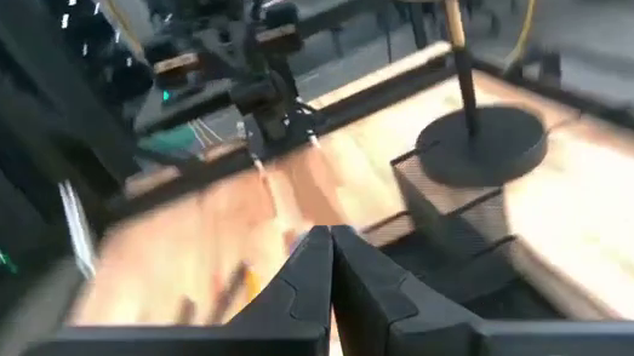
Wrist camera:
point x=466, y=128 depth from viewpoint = 21 inches
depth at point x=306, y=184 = 23 inches
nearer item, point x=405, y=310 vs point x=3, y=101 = Point x=405, y=310
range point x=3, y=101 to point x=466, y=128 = 27 inches
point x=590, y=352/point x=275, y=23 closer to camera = Point x=590, y=352
